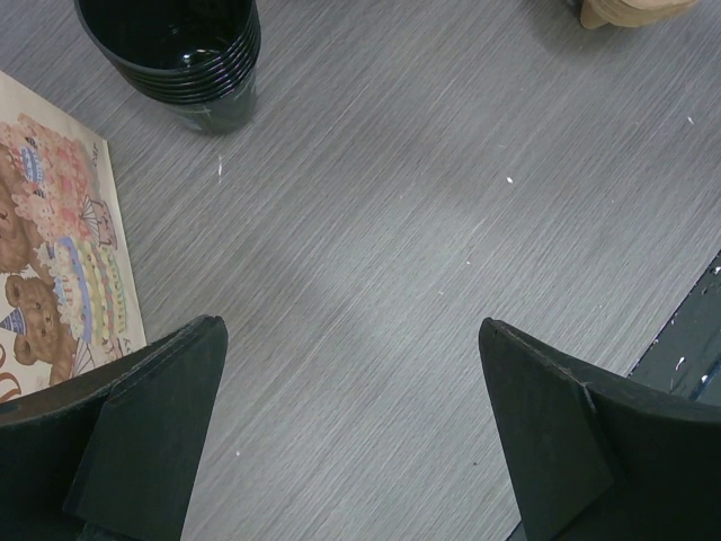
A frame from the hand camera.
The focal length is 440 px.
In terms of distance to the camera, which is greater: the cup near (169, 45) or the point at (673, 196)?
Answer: point at (673, 196)
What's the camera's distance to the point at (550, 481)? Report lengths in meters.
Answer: 0.10
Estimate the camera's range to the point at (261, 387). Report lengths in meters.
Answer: 0.35
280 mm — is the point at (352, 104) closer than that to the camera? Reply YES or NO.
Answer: NO
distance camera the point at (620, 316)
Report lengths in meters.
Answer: 0.38
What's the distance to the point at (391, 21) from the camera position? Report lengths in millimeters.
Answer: 373
